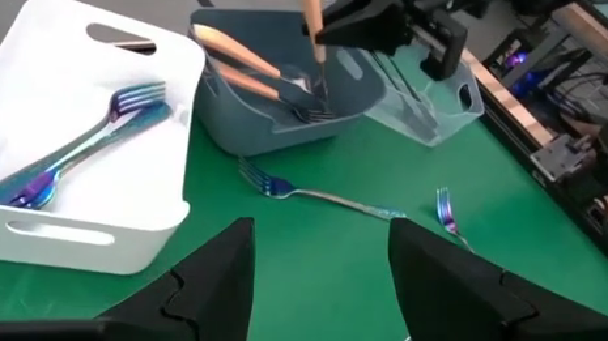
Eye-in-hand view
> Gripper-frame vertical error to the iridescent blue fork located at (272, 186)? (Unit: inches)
The up/down offset of the iridescent blue fork located at (272, 186) from the tool axis, in the end effector's frame, is 4.2 inches down.
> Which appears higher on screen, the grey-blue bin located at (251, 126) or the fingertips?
In the image, the grey-blue bin located at (251, 126) appears higher than the fingertips.
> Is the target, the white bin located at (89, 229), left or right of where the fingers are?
Left, as far as I can tell.
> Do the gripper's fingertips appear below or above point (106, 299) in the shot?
In the shot, the gripper's fingertips are above point (106, 299).
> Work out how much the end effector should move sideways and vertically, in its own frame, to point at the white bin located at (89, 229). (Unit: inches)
In gripper coordinates, pointing the fingers straight at the white bin located at (89, 229) calls for a shift of 4.9 inches left and 2.5 inches down.
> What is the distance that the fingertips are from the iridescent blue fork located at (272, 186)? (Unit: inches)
12.1 inches.
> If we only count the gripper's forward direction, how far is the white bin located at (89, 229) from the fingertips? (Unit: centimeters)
12.0 centimeters forward.
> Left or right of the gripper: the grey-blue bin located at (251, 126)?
Left, no doubt.
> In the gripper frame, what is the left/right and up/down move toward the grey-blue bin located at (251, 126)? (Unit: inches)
Aligning the claw with the grey-blue bin located at (251, 126) in the gripper's frame takes 1.6 inches left and 1.6 inches down.
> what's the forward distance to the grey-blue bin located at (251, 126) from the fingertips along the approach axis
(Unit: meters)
The grey-blue bin located at (251, 126) is 0.266 meters ahead.
